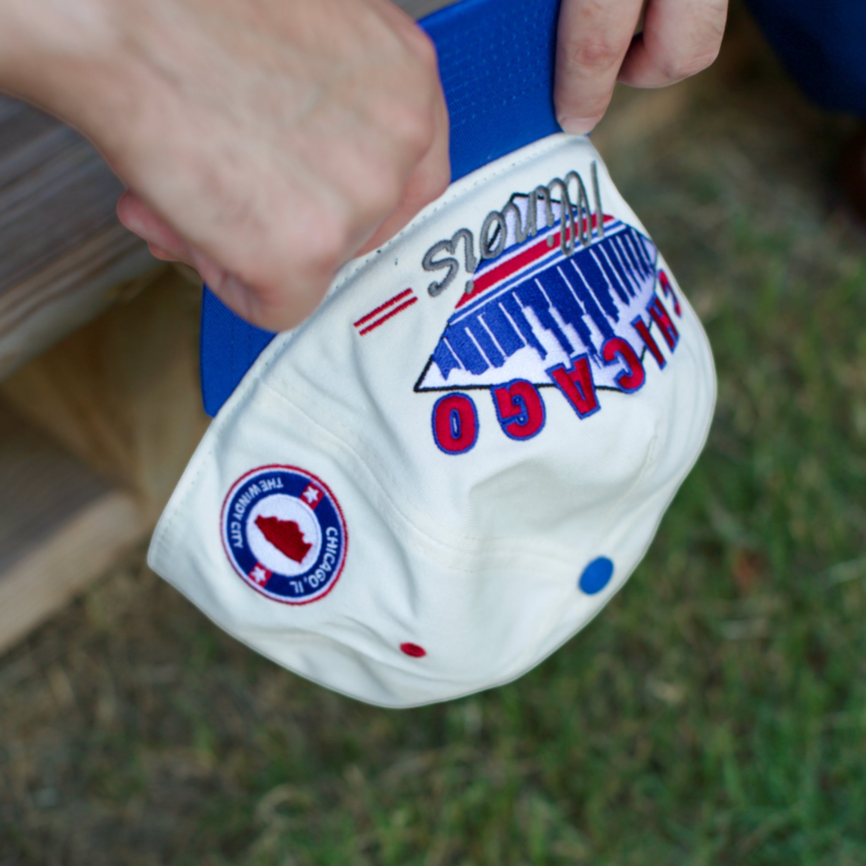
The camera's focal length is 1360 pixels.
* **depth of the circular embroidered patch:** 17.5 inches
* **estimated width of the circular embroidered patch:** 1.9 inches
